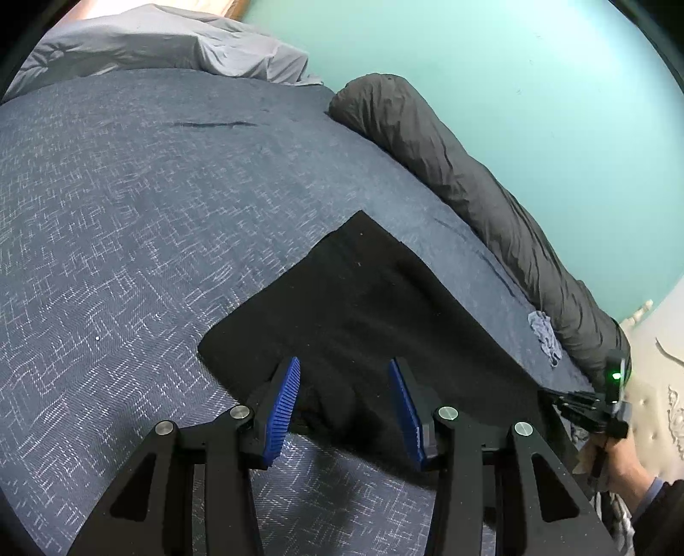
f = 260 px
Question: Which sits in front relative to the camera, the spot at 433,489 or the spot at 257,458?
Answer: the spot at 257,458

Question: Measure how much further back the spot at 316,122 is relative to the spot at 420,501. A rough figure will do.
Answer: ~432mm

Question: How far is the spot at 456,292 from where the picture was taken? A rough figure will do.
Answer: ~395mm

